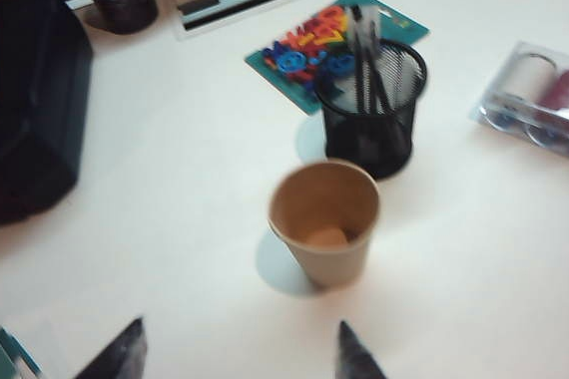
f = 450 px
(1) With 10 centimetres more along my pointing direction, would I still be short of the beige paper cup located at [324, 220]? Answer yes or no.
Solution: Yes
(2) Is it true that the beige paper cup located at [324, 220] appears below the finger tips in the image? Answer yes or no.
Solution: No
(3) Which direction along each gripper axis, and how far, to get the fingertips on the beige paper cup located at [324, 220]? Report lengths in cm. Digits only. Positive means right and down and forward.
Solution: (4.2, 15.0, 23.9)
